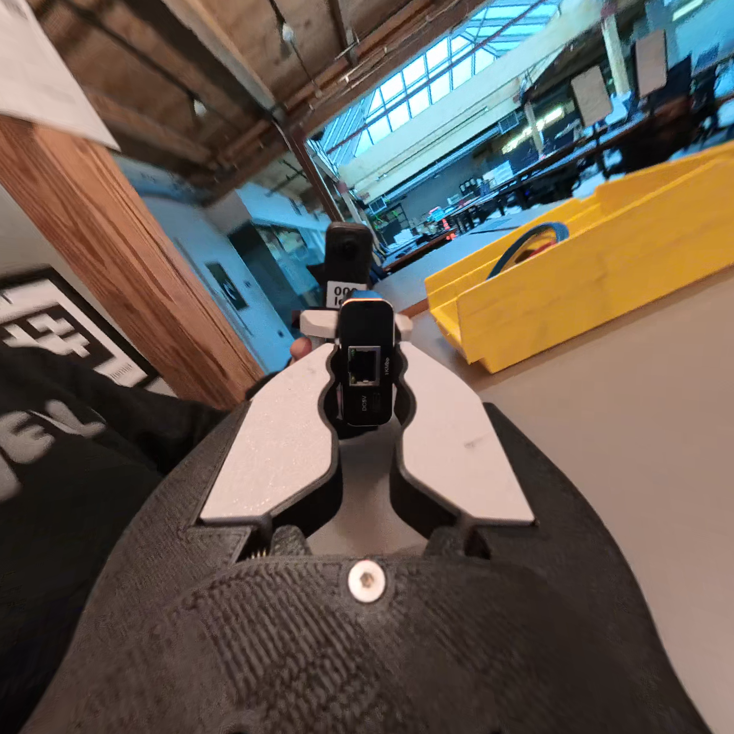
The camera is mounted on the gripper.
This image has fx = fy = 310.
From the lens, point <482, 311> is about 0.31 metres away.
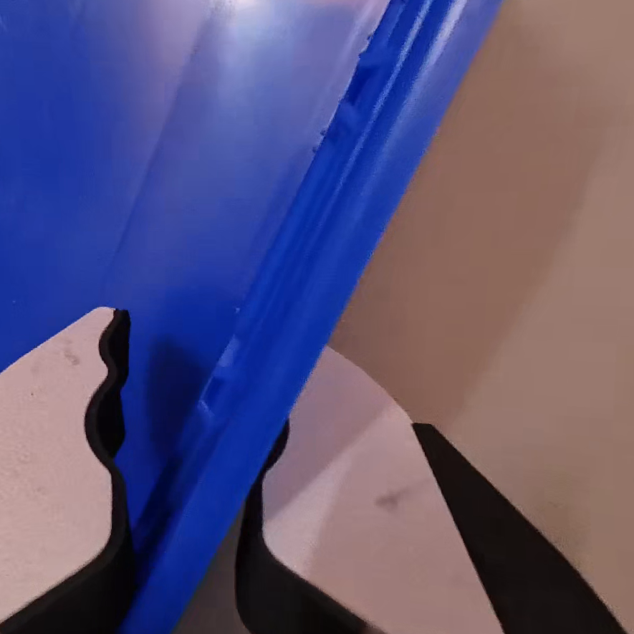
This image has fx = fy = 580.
From the lens, point <382, 157> is about 0.07 metres away.
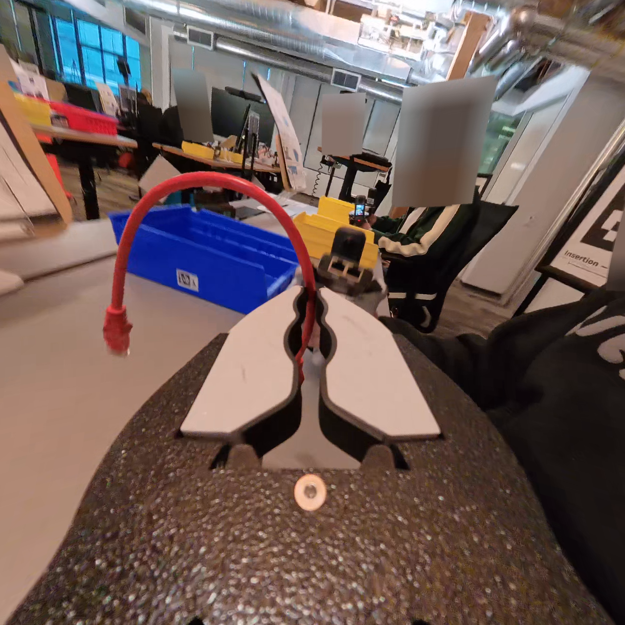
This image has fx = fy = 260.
From the lens, point <511, 149> is about 3.90 metres away.
